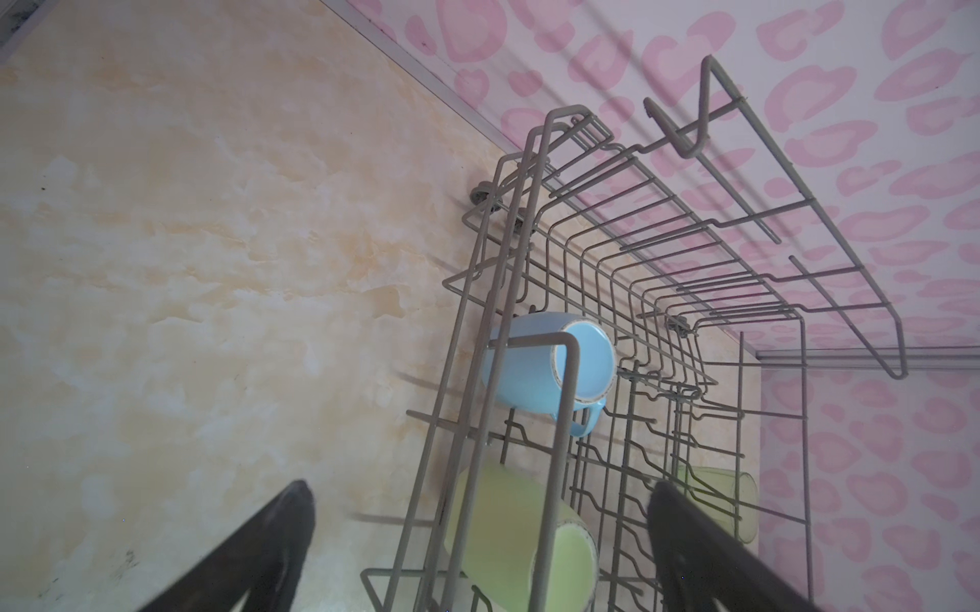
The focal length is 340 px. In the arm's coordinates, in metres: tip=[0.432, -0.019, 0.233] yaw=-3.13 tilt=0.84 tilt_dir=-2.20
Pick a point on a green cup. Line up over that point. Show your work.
Green cup: pixel (508, 504)
Spot straight below the gripper: (320, 418)
Offset right in the image ≈ 0.105 m
Offset up in the image ≈ -0.052 m
Image right, in the arm's axes = (cos(yaw), sin(yaw)) = (cos(-3.13), sin(-3.13)) = (-1.000, -0.012)
Image up, in the arm's axes = (-sin(yaw), cos(yaw)) = (0.012, -1.000)
Move = offset right × image right + offset up × image up = 0.105 × (-1.000, -0.012) + (-0.052) × (0.012, -1.000) = (-0.106, 0.051) m
Target = tip + move = (0.432, -0.019) + (-0.106, 0.051) = (0.326, 0.032) m
Distance to move = √((-0.106)² + 0.051²) = 0.118 m
Lined up before moving (within 0.02 m)? 0.118 ≥ 0.02, so no
